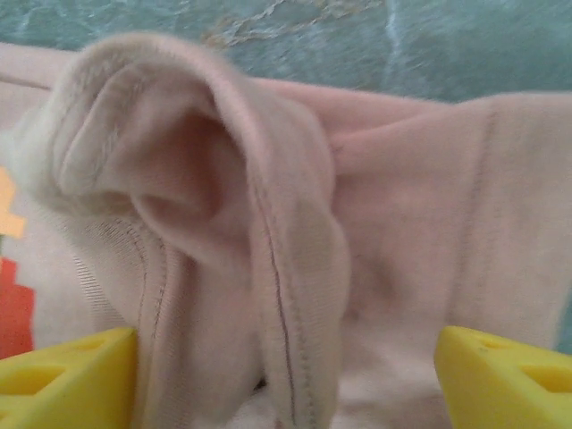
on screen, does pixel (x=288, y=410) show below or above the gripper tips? Below.
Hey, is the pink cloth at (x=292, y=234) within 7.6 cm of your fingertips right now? Yes.
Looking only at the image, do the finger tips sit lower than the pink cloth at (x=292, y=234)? Yes.
